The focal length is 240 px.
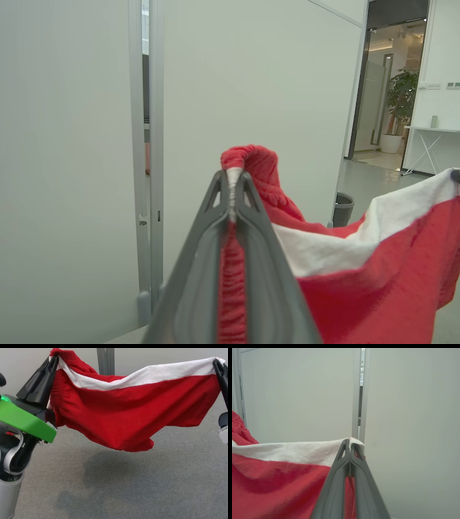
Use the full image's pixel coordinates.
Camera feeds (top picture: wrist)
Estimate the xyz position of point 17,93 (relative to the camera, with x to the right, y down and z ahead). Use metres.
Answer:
(-0.434, -0.161, 0.445)

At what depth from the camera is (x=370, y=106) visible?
4.146 metres

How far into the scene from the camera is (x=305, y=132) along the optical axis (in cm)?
102.4

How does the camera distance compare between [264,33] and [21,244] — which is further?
[264,33]

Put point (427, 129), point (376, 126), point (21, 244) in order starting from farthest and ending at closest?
point (376, 126), point (427, 129), point (21, 244)

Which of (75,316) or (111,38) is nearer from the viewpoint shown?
(111,38)

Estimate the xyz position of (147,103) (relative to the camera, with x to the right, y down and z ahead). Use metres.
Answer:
(-0.219, -0.185, 0.606)

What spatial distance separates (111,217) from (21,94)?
0.350 metres

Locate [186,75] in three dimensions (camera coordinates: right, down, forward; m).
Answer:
(-0.123, -0.278, 0.650)

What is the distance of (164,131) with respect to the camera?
653mm

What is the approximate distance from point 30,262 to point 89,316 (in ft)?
0.780

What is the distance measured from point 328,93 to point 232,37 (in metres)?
0.576

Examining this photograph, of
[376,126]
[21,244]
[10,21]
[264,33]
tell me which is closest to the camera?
[10,21]

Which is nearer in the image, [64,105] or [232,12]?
[64,105]

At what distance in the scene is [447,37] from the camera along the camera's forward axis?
311.7cm

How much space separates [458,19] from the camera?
9.612ft

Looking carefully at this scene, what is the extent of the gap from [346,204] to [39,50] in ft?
4.809

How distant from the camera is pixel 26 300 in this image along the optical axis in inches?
21.46

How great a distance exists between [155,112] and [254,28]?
1.459 ft

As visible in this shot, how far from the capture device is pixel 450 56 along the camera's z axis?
123.73 inches

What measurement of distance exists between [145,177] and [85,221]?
7.36 inches

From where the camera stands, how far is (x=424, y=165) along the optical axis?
3.704m

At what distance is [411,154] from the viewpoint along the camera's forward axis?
363.5cm
